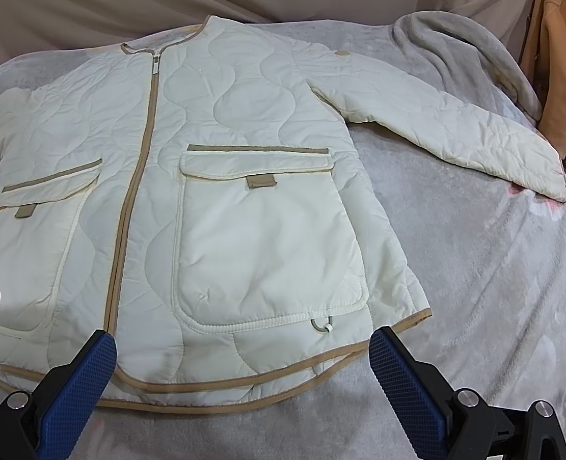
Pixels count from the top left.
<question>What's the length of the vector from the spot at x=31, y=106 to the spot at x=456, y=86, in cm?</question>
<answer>76.2</answer>
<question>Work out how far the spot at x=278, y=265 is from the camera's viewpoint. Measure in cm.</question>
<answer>25.0</answer>
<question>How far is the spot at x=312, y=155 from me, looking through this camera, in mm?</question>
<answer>341</answer>
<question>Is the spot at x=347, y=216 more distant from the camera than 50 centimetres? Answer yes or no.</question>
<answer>No.</answer>
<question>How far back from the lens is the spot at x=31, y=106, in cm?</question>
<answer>38.4</answer>
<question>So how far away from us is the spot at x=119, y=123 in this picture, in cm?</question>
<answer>37.8</answer>
